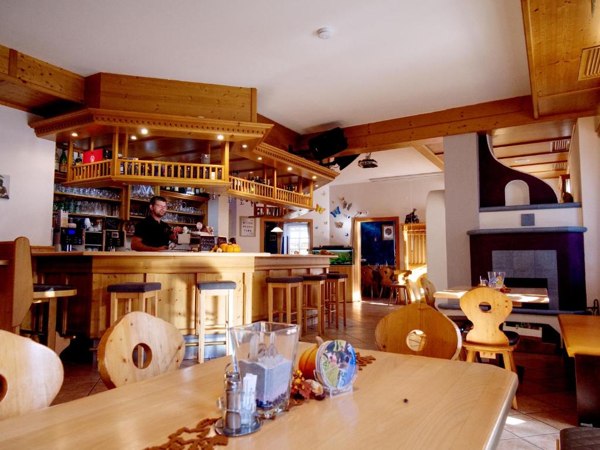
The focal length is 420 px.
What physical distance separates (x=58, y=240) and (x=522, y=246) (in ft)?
21.8

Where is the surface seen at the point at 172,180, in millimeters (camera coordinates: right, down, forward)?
(-1601, -559, 5297)

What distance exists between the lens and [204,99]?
5.45 meters

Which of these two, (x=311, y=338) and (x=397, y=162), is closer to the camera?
(x=311, y=338)

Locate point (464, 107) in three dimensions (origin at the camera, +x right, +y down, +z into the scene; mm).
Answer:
(2440, -1749, 6262)

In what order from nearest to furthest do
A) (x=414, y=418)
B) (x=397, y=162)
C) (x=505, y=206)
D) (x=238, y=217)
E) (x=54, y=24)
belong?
(x=414, y=418)
(x=54, y=24)
(x=505, y=206)
(x=397, y=162)
(x=238, y=217)

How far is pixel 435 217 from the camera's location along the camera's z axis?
6.73m

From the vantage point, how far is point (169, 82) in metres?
5.34

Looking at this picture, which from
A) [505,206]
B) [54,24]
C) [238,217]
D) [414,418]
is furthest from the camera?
[238,217]

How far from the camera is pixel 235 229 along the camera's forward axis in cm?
1196

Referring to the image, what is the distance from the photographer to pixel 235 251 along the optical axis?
530 cm

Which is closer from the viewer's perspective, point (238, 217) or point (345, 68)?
point (345, 68)

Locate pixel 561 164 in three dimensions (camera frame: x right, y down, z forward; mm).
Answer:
(5880, -1359, 9500)

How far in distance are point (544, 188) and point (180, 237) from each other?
512cm

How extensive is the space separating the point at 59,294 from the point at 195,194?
5.52 m

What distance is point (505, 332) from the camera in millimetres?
3598

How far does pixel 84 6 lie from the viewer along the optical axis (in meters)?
3.77

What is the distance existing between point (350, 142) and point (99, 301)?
4.58 metres

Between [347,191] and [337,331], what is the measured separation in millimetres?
7095

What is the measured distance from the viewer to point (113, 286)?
161 inches

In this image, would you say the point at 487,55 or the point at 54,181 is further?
the point at 54,181

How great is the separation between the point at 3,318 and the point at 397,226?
10008 millimetres

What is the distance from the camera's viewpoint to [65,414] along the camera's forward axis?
961 millimetres
